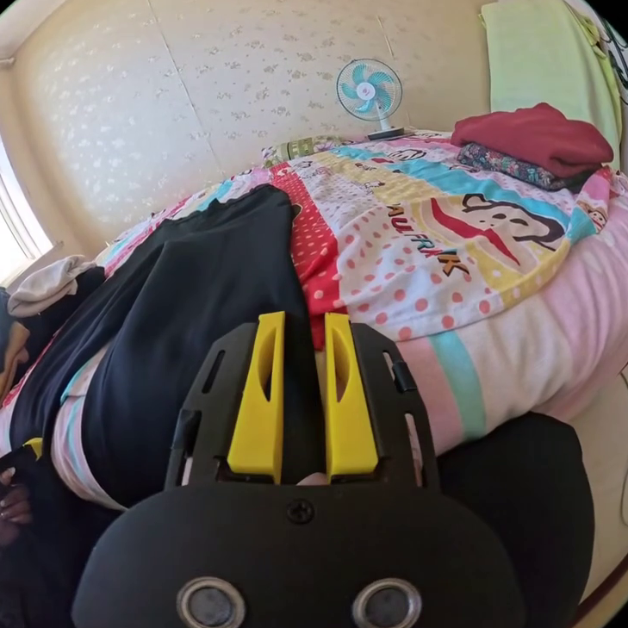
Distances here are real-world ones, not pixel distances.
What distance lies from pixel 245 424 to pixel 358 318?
0.10m

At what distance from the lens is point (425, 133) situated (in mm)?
945

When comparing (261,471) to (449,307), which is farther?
(449,307)

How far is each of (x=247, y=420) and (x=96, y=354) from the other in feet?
0.91

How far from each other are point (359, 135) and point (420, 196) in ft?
4.03

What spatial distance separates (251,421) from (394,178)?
0.51 m

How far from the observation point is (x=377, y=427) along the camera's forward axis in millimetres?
67

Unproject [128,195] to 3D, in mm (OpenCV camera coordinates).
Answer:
(-1199, -796, 1191)

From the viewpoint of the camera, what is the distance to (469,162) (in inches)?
15.93

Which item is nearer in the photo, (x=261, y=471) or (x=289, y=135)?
(x=261, y=471)

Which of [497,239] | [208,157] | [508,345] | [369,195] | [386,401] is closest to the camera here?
[386,401]

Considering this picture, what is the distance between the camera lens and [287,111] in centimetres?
109.2

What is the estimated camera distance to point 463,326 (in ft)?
0.41

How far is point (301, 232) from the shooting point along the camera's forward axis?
0.989ft

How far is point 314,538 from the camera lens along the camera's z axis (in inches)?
1.46

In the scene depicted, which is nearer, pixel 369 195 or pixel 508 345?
pixel 508 345

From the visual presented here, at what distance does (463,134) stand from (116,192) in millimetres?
1841

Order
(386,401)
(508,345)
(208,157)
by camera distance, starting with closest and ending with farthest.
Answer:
(386,401) → (508,345) → (208,157)

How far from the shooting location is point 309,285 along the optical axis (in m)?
0.18

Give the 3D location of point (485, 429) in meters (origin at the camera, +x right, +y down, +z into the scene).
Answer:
(0.097, 0.063, 0.107)

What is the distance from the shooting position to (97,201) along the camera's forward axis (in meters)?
1.14

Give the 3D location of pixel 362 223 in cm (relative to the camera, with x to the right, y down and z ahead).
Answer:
(4.5, -8.3, 21.3)

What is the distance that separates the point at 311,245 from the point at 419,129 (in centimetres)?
141.7
